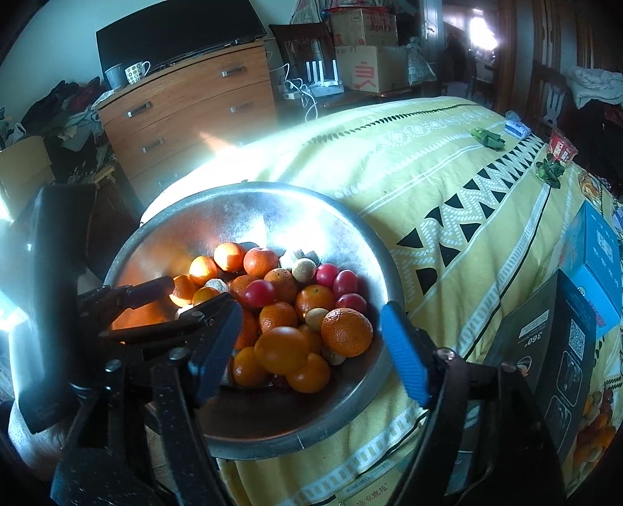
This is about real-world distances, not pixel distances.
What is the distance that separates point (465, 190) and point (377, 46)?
122.4 cm

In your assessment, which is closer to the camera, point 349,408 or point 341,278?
point 349,408

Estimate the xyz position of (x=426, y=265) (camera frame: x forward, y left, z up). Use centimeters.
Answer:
(26.0, -14.2, -2.1)

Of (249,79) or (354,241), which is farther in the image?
(249,79)

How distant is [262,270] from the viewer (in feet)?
0.846

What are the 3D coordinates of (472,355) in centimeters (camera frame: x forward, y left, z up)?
(18.8, -17.3, -11.3)

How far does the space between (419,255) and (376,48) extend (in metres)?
1.378

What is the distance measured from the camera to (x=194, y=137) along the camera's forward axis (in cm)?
87.7

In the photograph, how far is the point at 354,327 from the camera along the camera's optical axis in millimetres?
169

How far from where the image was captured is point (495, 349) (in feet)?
0.492

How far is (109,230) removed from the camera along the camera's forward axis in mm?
855

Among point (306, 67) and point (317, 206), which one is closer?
point (317, 206)

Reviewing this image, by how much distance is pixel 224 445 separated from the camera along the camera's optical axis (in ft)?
0.347

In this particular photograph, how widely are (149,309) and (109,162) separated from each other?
97.7cm

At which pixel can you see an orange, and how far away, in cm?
[281,349], 16.5 cm

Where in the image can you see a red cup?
(561, 148)

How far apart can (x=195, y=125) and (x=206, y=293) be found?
934 millimetres

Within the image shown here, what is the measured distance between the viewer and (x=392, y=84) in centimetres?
122.2

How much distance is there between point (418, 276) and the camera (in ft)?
0.825
